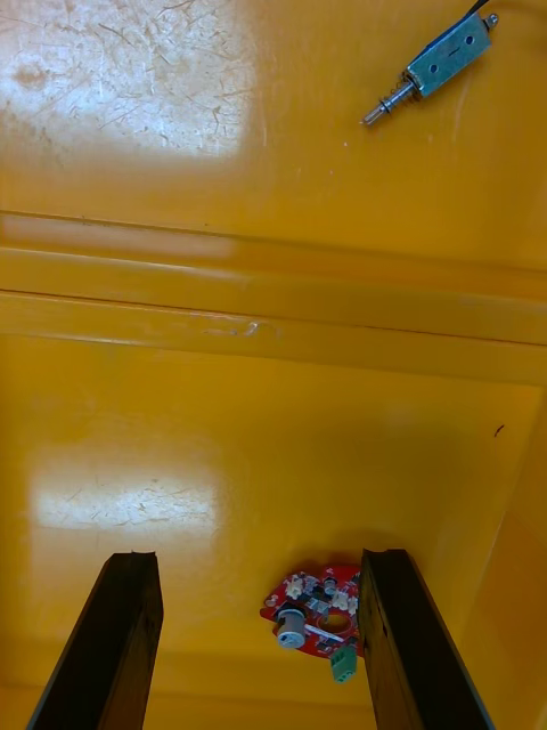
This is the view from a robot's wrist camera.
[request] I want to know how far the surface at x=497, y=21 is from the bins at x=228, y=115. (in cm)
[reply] 10.9
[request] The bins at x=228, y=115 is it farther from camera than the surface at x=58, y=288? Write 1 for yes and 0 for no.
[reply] 1
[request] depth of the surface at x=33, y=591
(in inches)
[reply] 10.8
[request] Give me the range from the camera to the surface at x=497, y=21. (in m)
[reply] 0.170
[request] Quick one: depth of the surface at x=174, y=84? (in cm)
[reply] 18.6
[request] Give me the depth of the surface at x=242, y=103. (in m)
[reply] 0.188
